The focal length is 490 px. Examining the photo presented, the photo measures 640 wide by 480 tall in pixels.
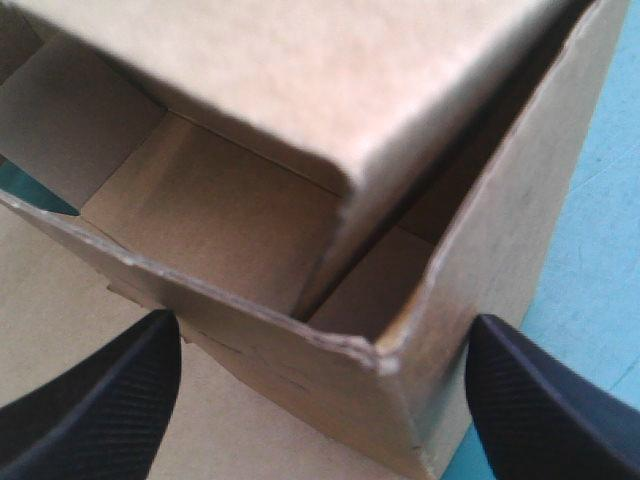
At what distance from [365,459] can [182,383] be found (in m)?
0.106

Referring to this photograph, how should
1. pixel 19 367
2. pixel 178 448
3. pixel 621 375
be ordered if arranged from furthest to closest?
pixel 19 367, pixel 178 448, pixel 621 375

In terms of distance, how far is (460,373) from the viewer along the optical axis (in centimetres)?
13.2

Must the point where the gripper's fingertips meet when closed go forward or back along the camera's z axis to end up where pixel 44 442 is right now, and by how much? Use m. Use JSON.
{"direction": "back", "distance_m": 0.056}

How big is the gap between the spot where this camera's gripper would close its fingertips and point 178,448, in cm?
17.6

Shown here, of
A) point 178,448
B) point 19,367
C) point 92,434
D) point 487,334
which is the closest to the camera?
point 92,434

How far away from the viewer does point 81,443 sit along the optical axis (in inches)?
2.95

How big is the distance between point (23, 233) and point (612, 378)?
0.364 m

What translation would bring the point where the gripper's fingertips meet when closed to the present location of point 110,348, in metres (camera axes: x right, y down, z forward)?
(-0.042, -0.006, -0.025)

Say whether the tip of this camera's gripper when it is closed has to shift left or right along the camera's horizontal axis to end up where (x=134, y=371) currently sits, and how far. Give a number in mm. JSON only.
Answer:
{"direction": "left", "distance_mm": 36}

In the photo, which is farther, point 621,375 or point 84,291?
point 84,291

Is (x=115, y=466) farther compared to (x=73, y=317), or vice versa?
(x=73, y=317)

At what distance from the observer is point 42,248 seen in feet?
1.108

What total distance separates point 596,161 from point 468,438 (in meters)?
0.158

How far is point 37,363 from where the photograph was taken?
0.300 metres

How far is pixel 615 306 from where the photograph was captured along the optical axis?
0.235 m

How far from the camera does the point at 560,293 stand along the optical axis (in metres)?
0.243

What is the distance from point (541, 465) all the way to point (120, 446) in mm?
74

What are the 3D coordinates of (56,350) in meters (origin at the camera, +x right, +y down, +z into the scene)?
(-0.158, 0.081, 0.300)

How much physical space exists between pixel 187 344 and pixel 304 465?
0.092m

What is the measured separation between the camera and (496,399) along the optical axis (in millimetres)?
104

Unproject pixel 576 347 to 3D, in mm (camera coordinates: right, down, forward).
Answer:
(120, 61, 231)

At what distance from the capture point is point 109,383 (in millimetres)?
85

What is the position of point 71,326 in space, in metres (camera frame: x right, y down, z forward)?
(-0.151, 0.067, 0.305)

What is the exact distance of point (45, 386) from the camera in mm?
84

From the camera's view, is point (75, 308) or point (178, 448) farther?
point (75, 308)

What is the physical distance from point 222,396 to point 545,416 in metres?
0.208
